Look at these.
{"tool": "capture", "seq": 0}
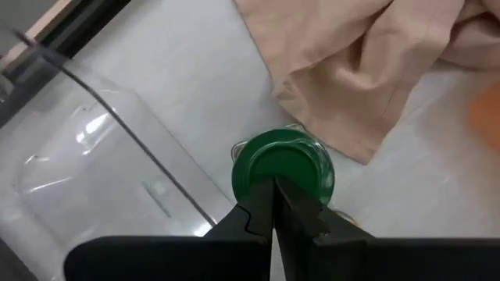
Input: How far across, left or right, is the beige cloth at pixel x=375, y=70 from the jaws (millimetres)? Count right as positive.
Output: 72
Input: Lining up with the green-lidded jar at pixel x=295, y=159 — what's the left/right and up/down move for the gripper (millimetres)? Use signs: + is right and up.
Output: [8, 12]
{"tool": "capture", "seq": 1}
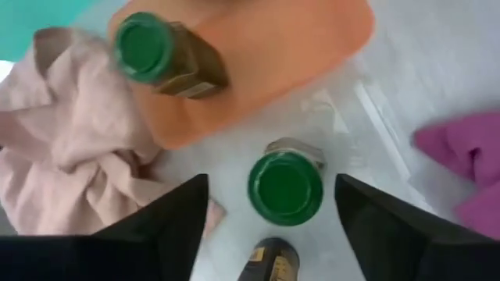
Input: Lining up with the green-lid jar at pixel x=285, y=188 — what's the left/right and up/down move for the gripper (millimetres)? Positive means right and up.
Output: [9, -17]
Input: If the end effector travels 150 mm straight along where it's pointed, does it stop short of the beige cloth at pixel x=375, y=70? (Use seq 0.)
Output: No
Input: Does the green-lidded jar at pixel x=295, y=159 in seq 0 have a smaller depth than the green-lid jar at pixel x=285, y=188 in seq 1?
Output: Yes
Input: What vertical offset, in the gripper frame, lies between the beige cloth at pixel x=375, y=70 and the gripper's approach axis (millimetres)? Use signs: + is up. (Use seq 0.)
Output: 43
